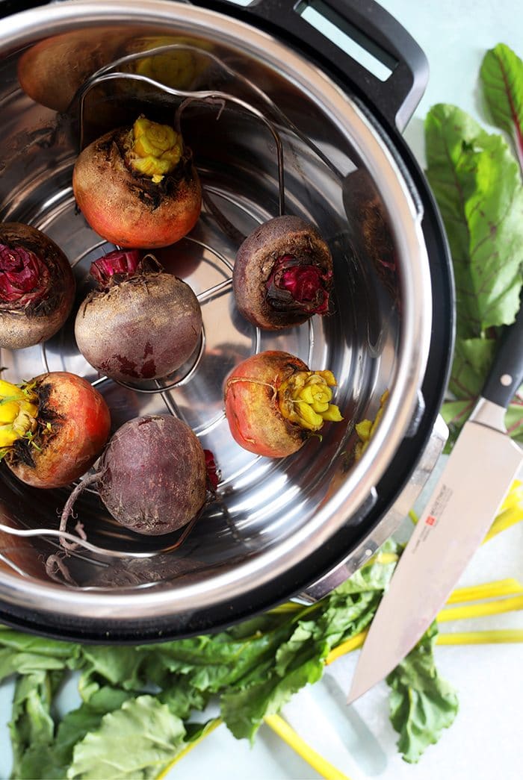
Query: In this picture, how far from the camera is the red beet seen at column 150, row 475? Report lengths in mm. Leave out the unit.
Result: 495
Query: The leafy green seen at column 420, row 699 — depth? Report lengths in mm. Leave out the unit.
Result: 599
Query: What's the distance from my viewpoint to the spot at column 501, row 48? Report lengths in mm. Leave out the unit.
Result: 613
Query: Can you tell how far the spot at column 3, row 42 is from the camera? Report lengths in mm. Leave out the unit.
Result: 445
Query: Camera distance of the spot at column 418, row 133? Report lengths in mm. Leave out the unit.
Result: 622
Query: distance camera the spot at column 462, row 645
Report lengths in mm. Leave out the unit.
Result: 634
